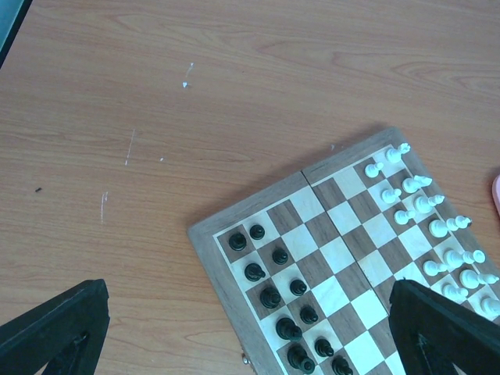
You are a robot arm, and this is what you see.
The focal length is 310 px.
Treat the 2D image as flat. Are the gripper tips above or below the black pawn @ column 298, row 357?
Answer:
Above.
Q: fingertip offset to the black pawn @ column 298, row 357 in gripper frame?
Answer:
4.5 centimetres to the right, 18.7 centimetres down, 11.7 centimetres forward.
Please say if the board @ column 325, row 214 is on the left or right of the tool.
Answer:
Right.
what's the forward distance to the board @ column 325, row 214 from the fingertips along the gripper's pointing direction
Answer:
22.0 centimetres.
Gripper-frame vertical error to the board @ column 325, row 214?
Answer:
9.4 centimetres down.
